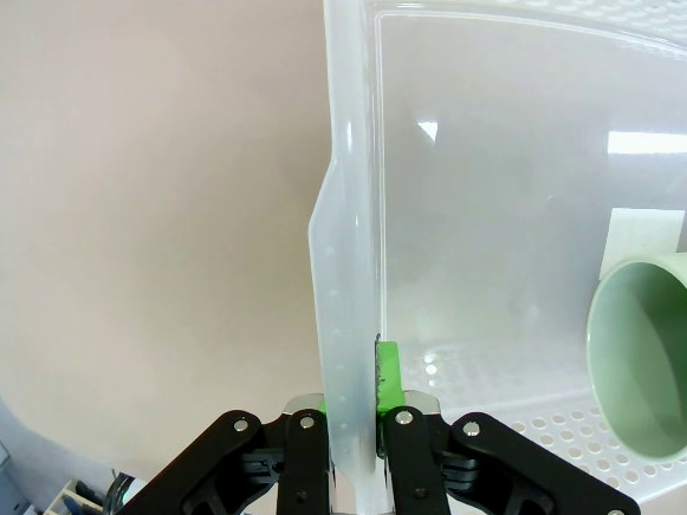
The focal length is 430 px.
Q: Which is further off, pixel column 67, row 286 or pixel column 504, row 291?
A: Pixel column 67, row 286, it's more distant.
Q: Along the viewing direction, how far away is pixel column 107, row 279?
A: About 11.4 inches from the camera.
Q: Compare the depth of pixel column 545, row 409 and pixel column 611, row 347. Which is farther?
A: Pixel column 545, row 409 is further.
Q: Quick one: pixel column 595, row 256 nearer the lens than pixel column 565, row 391? (yes/no)
A: yes
Q: Estimate the real-world distance between pixel column 504, row 291 and pixel column 67, row 286.
A: It's about 12.9 inches.
Q: Can you estimate how far pixel column 565, row 391 is from pixel column 611, row 347?
A: Around 2.0 inches, point to point.
Q: Using depth, how far is pixel column 107, row 279 from pixel column 595, row 256?
A: Looks like 12.8 inches.
